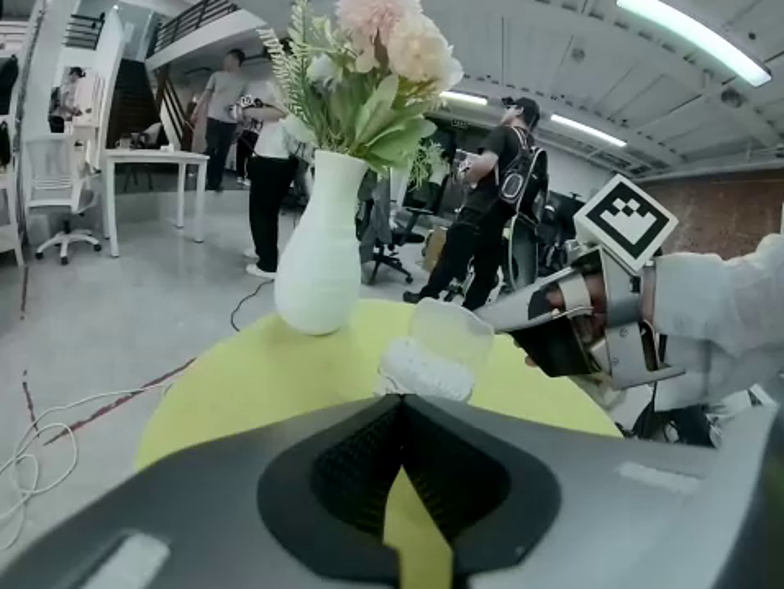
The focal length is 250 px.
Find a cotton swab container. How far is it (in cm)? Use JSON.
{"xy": [423, 369], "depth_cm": 16.5}
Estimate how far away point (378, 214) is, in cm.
180.4
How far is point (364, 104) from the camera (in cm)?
18.3
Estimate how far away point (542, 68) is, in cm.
231.1
